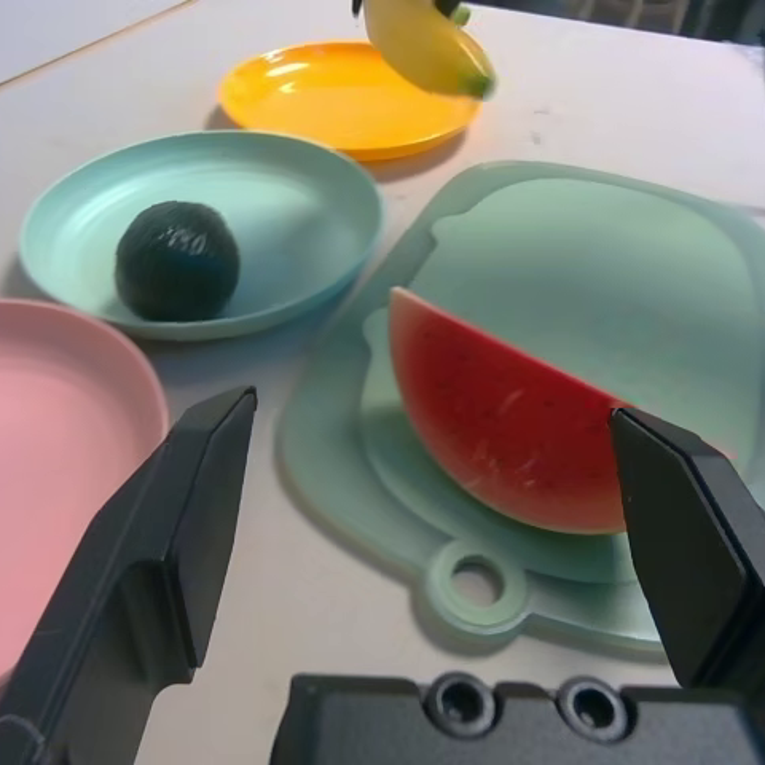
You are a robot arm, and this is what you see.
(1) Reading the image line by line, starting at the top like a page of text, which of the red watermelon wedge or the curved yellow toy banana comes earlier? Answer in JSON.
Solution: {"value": "the curved yellow toy banana"}
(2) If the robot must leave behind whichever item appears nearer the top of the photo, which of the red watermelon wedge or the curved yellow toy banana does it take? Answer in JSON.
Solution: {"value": "the red watermelon wedge"}
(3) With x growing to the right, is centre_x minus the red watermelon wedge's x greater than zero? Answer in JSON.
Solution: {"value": "no"}
